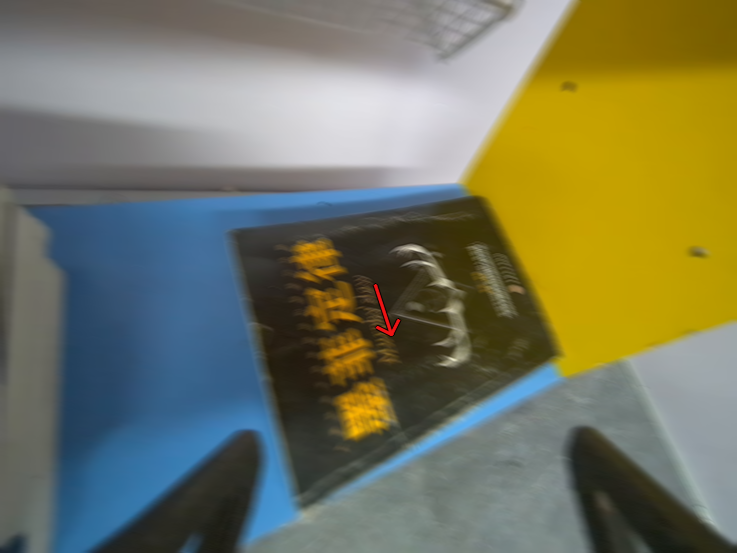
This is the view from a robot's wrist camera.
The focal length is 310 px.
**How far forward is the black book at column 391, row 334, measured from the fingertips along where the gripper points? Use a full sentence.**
The approach-axis offset between the TCP and the black book at column 391, row 334 is 10.3 cm.

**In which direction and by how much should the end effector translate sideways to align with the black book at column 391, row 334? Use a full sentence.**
Measured left/right from the fingertips, the black book at column 391, row 334 sits 0.9 cm left.

